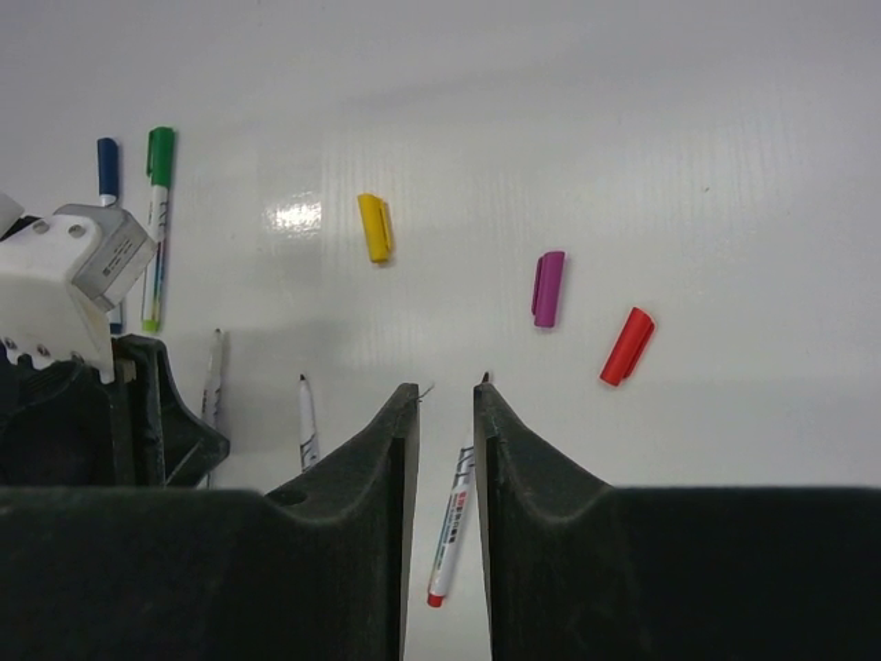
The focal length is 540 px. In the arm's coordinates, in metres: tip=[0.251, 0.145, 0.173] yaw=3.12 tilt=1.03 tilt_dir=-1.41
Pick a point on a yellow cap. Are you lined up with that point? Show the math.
Yellow cap: at (375, 212)
Going straight down, the gripper lands at: (532, 394)
Offset right in the picture ≈ -0.089 m
Offset up in the picture ≈ 0.108 m
Picture right, in the arm's axes = (cos(yaw), sin(yaw)) = (cos(3.12), sin(3.12)) = (-1.000, 0.022)
Picture up, in the arm's axes = (-sin(yaw), cos(yaw)) = (-0.022, -1.000)
Move = offset right × picture right + offset up × picture up = -0.089 × (-1.000, 0.022) + 0.108 × (-0.022, -1.000) = (0.087, -0.110) m
Goal = tip + move = (0.251, 0.145) + (0.087, -0.110) = (0.338, 0.035) m
Distance to move = √(0.087² + (-0.110)²) = 0.140 m
Lined up (within 0.02 m)? 0.140 ≥ 0.02, so no
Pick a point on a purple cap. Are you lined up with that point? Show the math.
Purple cap: at (548, 269)
Going straight down, the gripper lands at: (532, 394)
Offset right in the picture ≈ 0.013 m
Offset up in the picture ≈ 0.067 m
Picture right, in the arm's axes = (cos(yaw), sin(yaw)) = (cos(3.12), sin(3.12)) = (-1.000, 0.022)
Picture up, in the arm's axes = (-sin(yaw), cos(yaw)) = (-0.022, -1.000)
Move = offset right × picture right + offset up × picture up = 0.013 × (-1.000, 0.022) + 0.067 × (-0.022, -1.000) = (-0.014, -0.067) m
Goal = tip + move = (0.251, 0.145) + (-0.014, -0.067) = (0.237, 0.078) m
Distance to move = √((-0.014)² + (-0.067)²) = 0.068 m
Lined up (within 0.02 m)? 0.068 ≥ 0.02, so no
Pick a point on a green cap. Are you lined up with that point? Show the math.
Green cap: at (160, 141)
Going straight down, the gripper lands at: (532, 394)
Offset right in the picture ≈ -0.248 m
Offset up in the picture ≈ 0.175 m
Picture right, in the arm's axes = (cos(yaw), sin(yaw)) = (cos(3.12), sin(3.12)) = (-1.000, 0.022)
Picture up, in the arm's axes = (-sin(yaw), cos(yaw)) = (-0.022, -1.000)
Move = offset right × picture right + offset up × picture up = -0.248 × (-1.000, 0.022) + 0.175 × (-0.022, -1.000) = (0.244, -0.180) m
Goal = tip + move = (0.251, 0.145) + (0.244, -0.180) = (0.495, -0.035) m
Distance to move = √(0.244² + (-0.180)²) = 0.303 m
Lined up (within 0.02 m)? 0.303 ≥ 0.02, so no
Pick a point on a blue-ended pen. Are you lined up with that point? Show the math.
Blue-ended pen: at (108, 150)
Going straight down, the gripper lands at: (532, 394)
Offset right in the picture ≈ -0.296 m
Offset up in the picture ≈ 0.175 m
Picture right, in the arm's axes = (cos(yaw), sin(yaw)) = (cos(3.12), sin(3.12)) = (-1.000, 0.022)
Picture up, in the arm's axes = (-sin(yaw), cos(yaw)) = (-0.022, -1.000)
Move = offset right × picture right + offset up × picture up = -0.296 × (-1.000, 0.022) + 0.175 × (-0.022, -1.000) = (0.292, -0.182) m
Goal = tip + move = (0.251, 0.145) + (0.292, -0.182) = (0.543, -0.037) m
Distance to move = √(0.292² + (-0.182)²) = 0.344 m
Lined up (within 0.02 m)? 0.344 ≥ 0.02, so no
